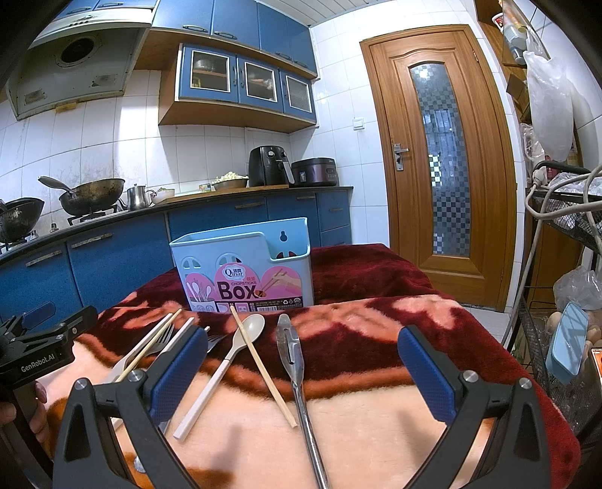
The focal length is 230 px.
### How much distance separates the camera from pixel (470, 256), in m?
Around 1.142 m.

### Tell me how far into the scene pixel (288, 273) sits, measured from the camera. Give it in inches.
11.0 in or so.

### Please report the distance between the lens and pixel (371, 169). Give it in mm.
1423 mm, roughly.

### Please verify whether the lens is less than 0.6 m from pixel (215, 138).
no

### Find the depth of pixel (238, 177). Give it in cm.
Maybe 110.6 cm.

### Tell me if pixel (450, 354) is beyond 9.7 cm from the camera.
yes

